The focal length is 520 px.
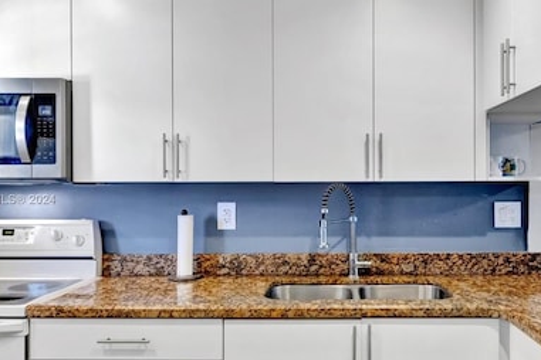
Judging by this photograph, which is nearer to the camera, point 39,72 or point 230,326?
point 230,326

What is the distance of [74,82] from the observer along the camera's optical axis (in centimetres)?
230

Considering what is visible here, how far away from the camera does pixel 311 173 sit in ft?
7.11

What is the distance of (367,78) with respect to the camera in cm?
215

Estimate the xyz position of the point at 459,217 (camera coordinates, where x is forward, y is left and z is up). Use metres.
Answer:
(2.33, -0.88, -0.18)

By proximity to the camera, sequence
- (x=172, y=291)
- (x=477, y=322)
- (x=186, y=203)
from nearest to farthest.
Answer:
(x=477, y=322), (x=172, y=291), (x=186, y=203)

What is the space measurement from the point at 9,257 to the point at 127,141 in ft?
2.47

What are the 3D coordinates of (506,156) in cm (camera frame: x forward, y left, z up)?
(223, -106, 11)

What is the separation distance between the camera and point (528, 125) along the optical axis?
87.6 inches

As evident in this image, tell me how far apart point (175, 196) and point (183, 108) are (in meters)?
0.46

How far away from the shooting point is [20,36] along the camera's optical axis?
232 cm

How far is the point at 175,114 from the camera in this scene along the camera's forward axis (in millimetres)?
2247

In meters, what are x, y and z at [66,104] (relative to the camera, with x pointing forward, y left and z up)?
(2.25, 0.83, 0.31)

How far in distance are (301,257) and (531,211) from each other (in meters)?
1.08

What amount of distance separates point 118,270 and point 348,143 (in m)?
1.21

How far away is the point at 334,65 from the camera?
2.17 meters

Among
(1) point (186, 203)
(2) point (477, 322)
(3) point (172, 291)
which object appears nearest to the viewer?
(2) point (477, 322)

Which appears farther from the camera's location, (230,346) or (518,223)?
(518,223)

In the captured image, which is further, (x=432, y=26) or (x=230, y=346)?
(x=432, y=26)

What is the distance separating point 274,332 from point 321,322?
0.54ft

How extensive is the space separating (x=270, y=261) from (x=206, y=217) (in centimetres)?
37

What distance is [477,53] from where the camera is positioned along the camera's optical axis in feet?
6.87

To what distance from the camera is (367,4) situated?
2.16m
